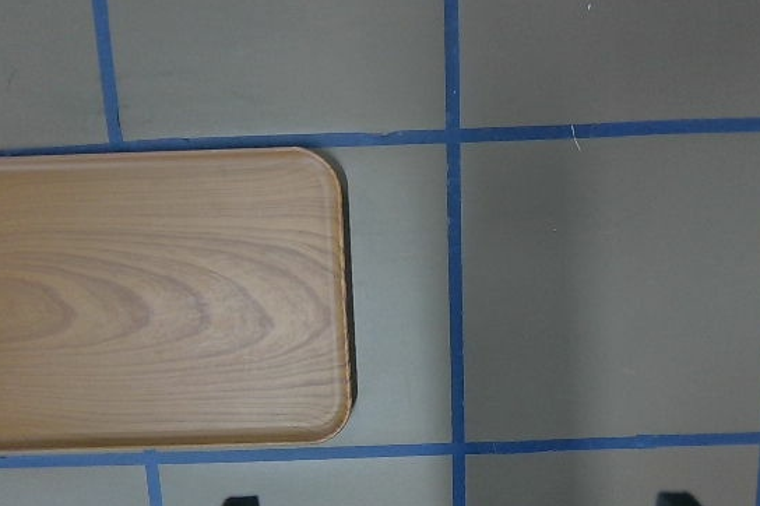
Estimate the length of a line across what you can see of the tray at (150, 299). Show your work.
Actual span: about 22.4 cm
Edge pixels: (145, 154), (153, 446)
Span in pixels = sqrt((153 - 145)^2 + (446 - 154)^2) = 292 px
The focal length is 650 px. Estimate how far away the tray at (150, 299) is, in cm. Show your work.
Depth = focal length * actual span / span in pixels = 650 * 22.4 / 292 = 49.9 cm
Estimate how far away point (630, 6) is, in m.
0.445
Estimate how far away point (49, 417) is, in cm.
49.9
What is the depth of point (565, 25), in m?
0.447
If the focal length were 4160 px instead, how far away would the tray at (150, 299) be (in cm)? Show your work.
Depth = focal length * actual span / span in pixels = 4160 * 22.4 / 292 = 319.1 cm
